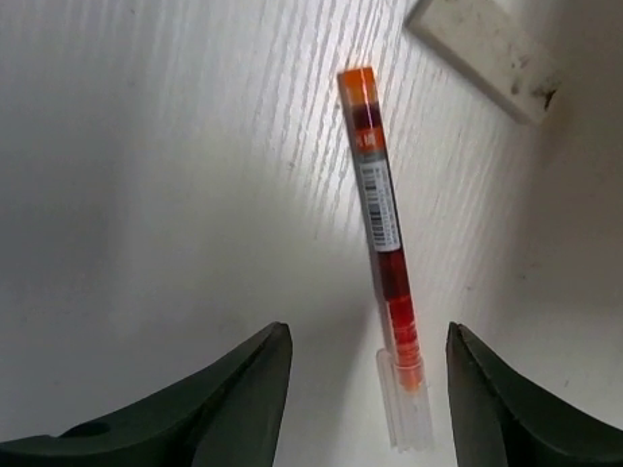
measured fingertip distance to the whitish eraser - 4 inches
